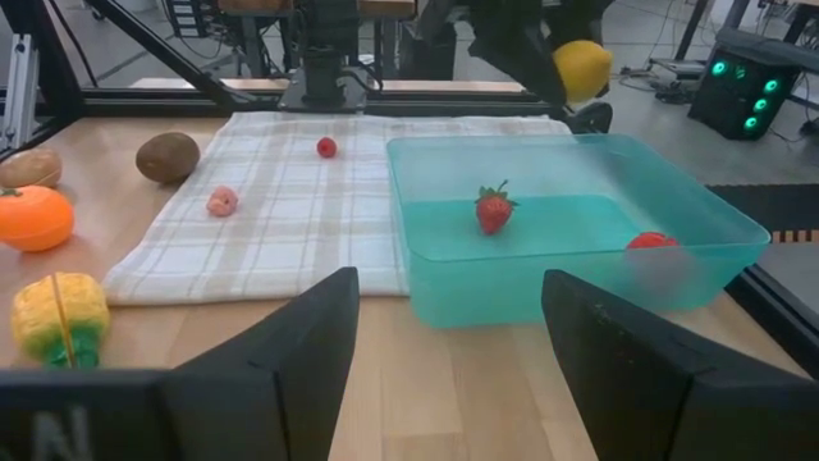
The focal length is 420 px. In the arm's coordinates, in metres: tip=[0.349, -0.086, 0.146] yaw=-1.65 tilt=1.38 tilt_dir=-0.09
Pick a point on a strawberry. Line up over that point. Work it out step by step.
Strawberry: pixel (494, 209)
Spot straight below the gripper: below the image
Offset right in the image ~ 0.074 m
Offset up in the image ~ 0.248 m
Image right, in the arm's axes = (cos(yaw), sin(yaw)) = (cos(-1.65), sin(-1.65)) = (-0.079, -0.997)
Image up, in the arm's axes = (-sin(yaw), cos(yaw)) = (0.997, -0.079)
Move = offset right * image right + offset up * image up = 0.074 * (-0.079, -0.997) + 0.248 * (0.997, -0.079) = (0.241, -0.093) m
Goal = tip + move = (0.349, -0.086) + (0.241, -0.093) = (0.590, -0.179) m
Length of the move = sqrt(0.241**2 + (-0.093)**2) = 0.258 m
Already lined up (within 0.02 m)? 0.258 >= 0.02, so no
